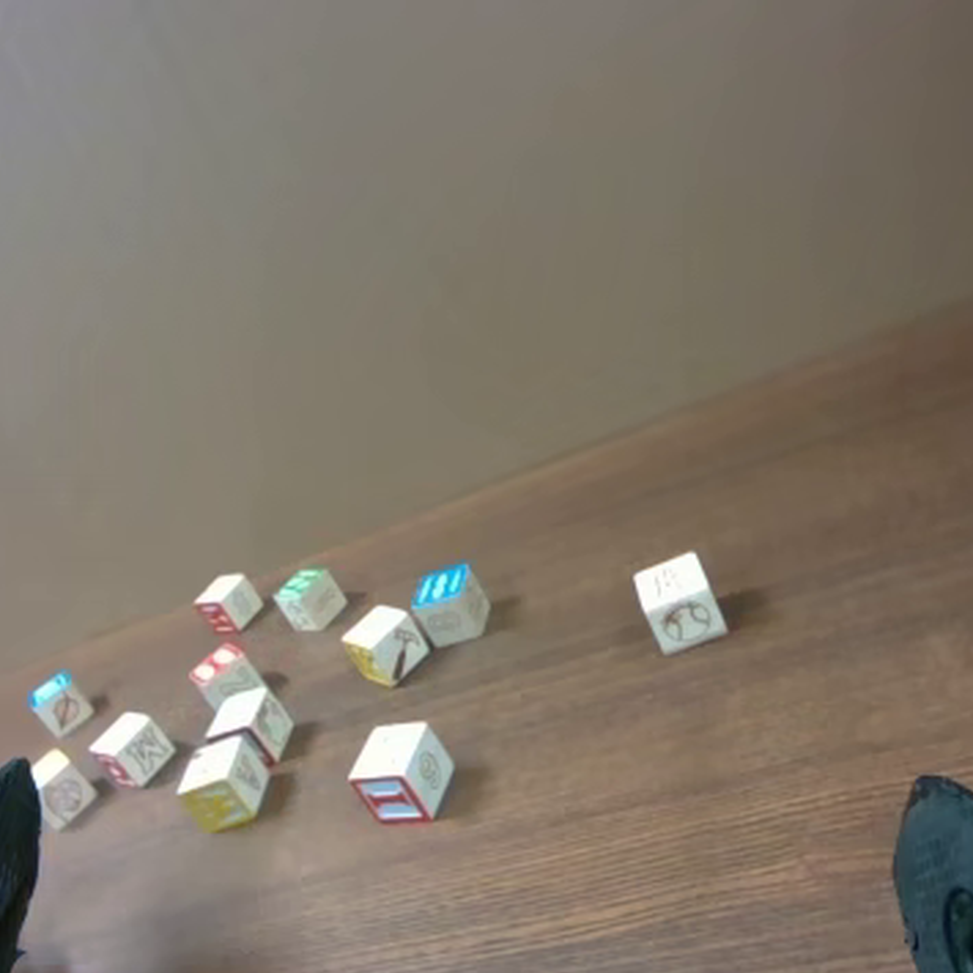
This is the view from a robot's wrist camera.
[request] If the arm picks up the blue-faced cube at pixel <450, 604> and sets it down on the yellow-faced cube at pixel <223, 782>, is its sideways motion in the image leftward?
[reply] yes
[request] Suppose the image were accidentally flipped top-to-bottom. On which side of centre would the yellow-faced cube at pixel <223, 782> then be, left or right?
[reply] left
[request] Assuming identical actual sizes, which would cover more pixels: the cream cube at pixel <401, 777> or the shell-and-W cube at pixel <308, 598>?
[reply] the cream cube
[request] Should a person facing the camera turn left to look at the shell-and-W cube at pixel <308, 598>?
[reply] no
